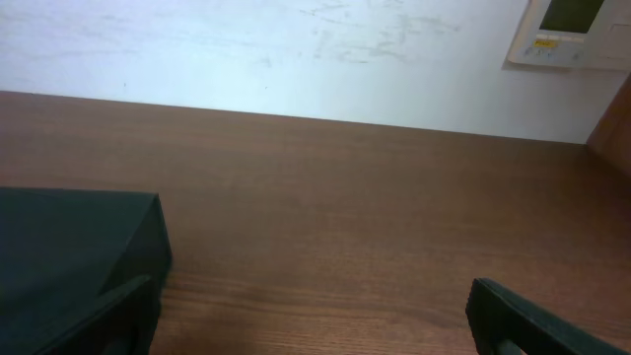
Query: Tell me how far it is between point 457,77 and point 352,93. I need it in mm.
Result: ~187 mm
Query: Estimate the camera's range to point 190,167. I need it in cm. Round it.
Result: ~44 cm
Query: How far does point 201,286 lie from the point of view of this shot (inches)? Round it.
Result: ~11 in
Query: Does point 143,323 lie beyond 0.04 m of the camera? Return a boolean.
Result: true
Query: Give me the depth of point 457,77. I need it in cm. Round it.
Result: ~56 cm
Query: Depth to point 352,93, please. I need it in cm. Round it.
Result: ~59 cm
